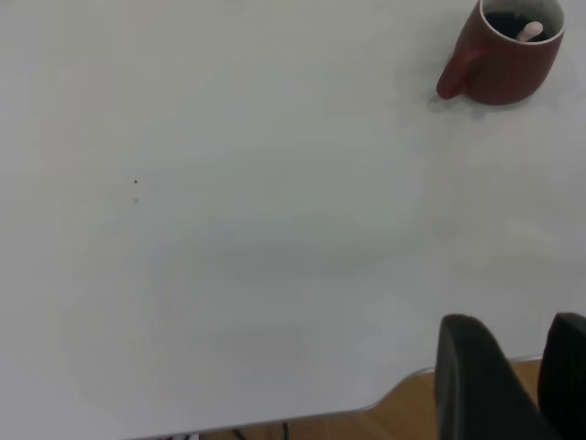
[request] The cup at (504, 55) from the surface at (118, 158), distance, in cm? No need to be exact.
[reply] 37 centimeters.
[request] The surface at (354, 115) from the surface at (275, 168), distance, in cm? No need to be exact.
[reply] 10 centimeters.
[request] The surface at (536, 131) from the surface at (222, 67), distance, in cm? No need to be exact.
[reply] 32 centimeters.
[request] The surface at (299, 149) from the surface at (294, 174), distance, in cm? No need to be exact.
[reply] 3 centimeters.
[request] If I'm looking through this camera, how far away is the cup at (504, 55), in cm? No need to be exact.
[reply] 50 centimeters.
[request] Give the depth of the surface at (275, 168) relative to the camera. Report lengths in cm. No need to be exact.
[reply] 54 centimeters.
